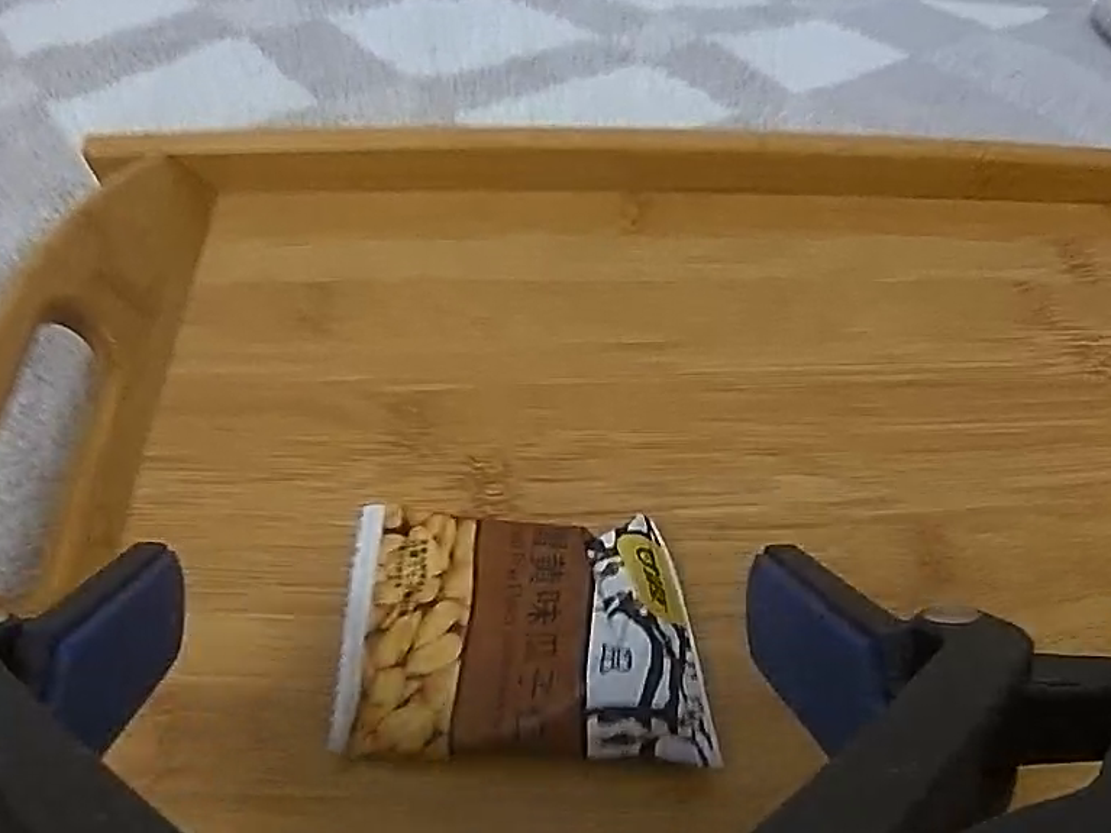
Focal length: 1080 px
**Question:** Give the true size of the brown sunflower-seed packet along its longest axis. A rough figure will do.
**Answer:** 68 mm

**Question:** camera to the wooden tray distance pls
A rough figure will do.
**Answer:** 266 mm

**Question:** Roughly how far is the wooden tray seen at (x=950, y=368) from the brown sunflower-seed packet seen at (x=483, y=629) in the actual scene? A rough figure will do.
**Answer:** 149 mm

